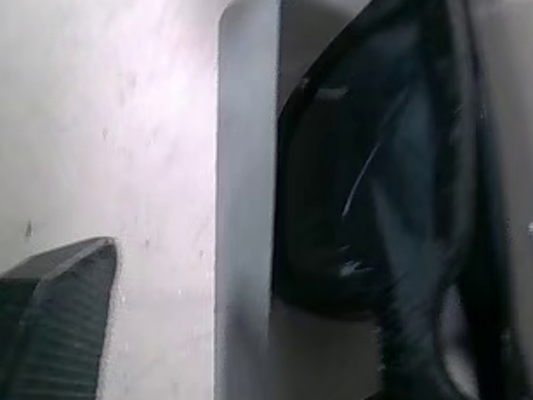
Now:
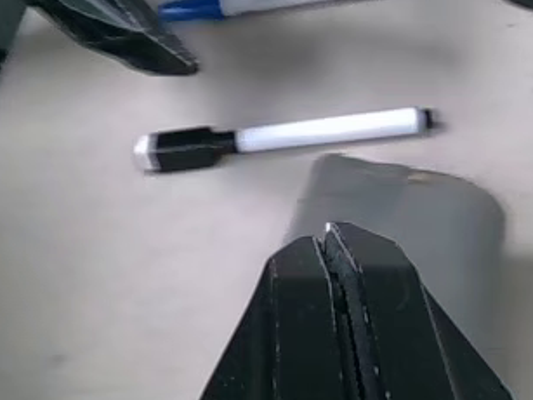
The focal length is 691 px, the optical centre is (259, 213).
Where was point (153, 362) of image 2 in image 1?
[135, 231]
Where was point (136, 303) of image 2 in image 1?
[113, 151]
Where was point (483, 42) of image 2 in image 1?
out of view
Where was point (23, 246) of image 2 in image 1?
out of view
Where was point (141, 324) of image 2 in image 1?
[119, 180]
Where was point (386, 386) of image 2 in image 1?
on the gripper
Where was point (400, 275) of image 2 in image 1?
on the gripper
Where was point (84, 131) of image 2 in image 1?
out of view
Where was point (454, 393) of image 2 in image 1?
on the gripper
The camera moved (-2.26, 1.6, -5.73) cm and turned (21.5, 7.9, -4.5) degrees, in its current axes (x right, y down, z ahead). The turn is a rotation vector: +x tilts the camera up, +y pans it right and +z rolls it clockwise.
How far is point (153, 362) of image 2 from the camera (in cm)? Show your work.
In image 1: (135, 231)
Lens distortion: small
Without the rotation = (135, 231) rotated by (-21.5, -7.9, 4.5) degrees = (5, 497)
Disparity in x = 5 - 153 = -148 px
Pixels from centre = 5 - 259 = -254 px
Depth = (focal length × move right - pixels from centre × move ahead) / disparity = (691 × (-2.26) - (-254) × (-5.73)) / (-148) = (-1561.66 - 1455.42) / (-148) = -3017.08 / (-148) = 20.4 cm
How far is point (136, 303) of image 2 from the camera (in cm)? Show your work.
In image 1: (113, 151)
Lens distortion: small
Without the rotation = (113, 151) rotated by (-21.5, -7.9, 4.5) degrees = (-3, 403)
Disparity in x = -3 - 136 = -139 px
Pixels from centre = -3 - 259 = -262 px
Depth = (focal length × move right - pixels from centre × move ahead) / disparity = (691 × (-2.26) - (-262) × (-5.73)) / (-139) = (-1561.66 - 1501.26) / (-139) = -3062.92 / (-139) = 22.0 cm
